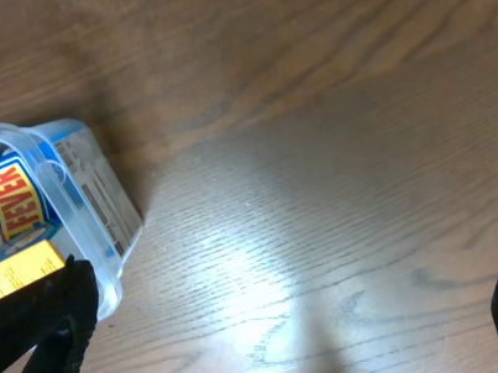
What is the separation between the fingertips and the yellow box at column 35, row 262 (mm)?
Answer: Close to 225 mm.
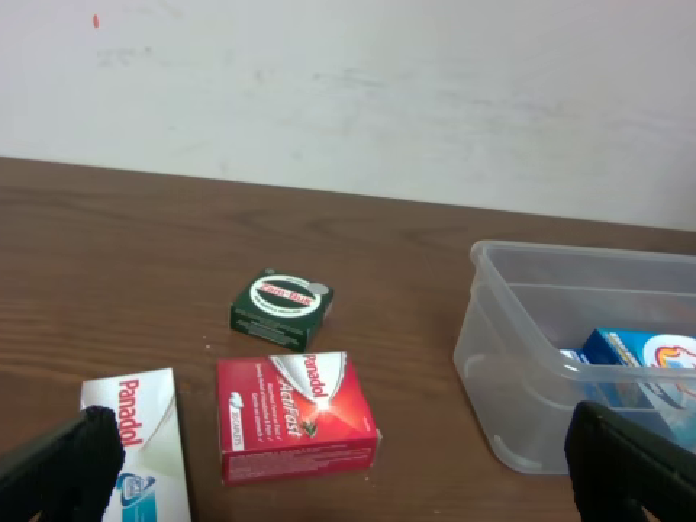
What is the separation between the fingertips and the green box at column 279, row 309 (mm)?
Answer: Close to 266 mm.
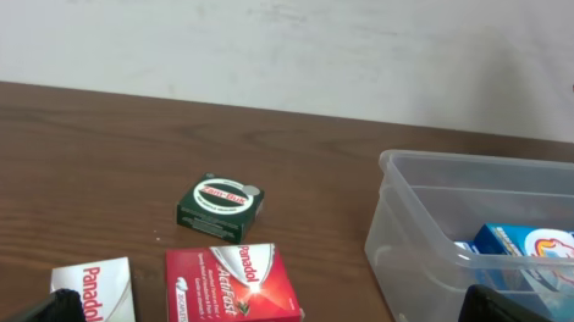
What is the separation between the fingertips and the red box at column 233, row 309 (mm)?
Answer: Close to 177 mm.
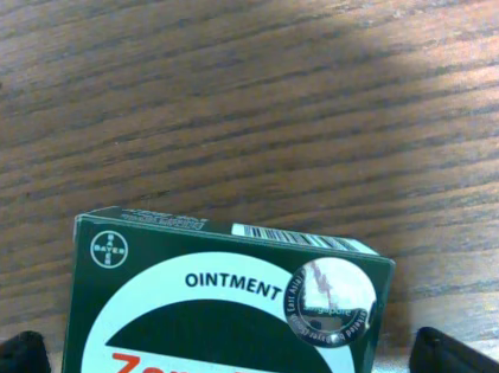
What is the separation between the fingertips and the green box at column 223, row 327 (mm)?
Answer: Close to 22 mm.
